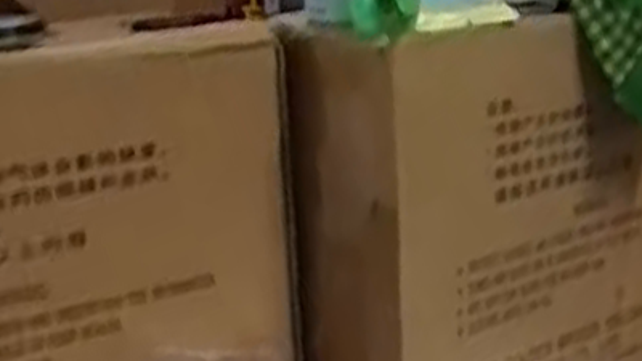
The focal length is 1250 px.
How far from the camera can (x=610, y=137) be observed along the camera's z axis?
682 millimetres

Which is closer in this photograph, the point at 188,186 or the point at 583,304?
the point at 188,186

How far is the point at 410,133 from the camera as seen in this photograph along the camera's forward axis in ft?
1.95

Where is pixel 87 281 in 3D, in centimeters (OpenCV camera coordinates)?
(-10.8, 4.7, 60.1)

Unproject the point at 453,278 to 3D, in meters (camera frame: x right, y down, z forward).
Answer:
(0.067, 0.050, 0.634)

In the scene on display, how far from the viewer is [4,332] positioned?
0.59 metres

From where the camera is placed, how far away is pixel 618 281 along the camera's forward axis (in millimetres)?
721

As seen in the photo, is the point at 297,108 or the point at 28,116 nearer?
the point at 28,116

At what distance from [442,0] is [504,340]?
0.18 meters

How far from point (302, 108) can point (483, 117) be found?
0.304 feet

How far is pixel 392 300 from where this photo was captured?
598 mm

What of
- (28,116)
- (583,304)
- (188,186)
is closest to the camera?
(28,116)

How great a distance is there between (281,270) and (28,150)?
0.479 ft

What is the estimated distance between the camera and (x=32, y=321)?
23.31 inches

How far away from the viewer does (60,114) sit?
0.57 metres

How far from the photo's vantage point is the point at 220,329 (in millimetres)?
635

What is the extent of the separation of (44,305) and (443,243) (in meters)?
0.19

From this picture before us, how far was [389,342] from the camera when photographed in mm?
598

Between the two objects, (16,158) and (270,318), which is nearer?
(16,158)

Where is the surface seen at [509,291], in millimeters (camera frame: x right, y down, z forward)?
(101, 59, 666)

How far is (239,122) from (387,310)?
0.12 m

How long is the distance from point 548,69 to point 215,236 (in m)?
0.19

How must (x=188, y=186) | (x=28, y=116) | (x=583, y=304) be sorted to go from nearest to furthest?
1. (x=28, y=116)
2. (x=188, y=186)
3. (x=583, y=304)
